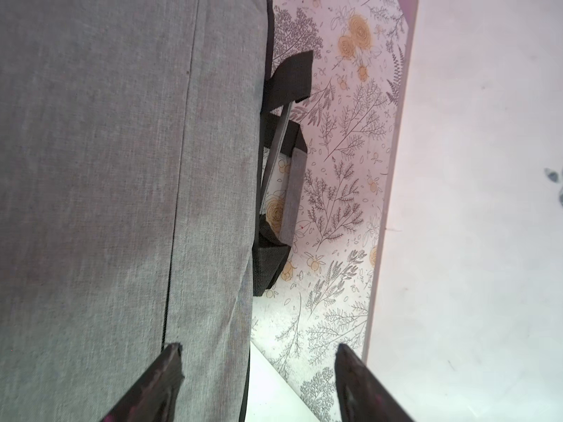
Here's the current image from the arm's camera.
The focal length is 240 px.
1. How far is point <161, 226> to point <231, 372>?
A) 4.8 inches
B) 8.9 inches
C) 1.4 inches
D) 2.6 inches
A) 4.8 inches
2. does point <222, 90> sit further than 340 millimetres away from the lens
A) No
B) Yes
A) No
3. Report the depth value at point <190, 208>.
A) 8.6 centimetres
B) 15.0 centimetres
B) 15.0 centimetres
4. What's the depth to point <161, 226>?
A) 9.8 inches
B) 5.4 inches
B) 5.4 inches
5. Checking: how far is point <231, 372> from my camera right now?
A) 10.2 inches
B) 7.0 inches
B) 7.0 inches
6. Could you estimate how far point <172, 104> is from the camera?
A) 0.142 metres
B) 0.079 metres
A) 0.142 metres
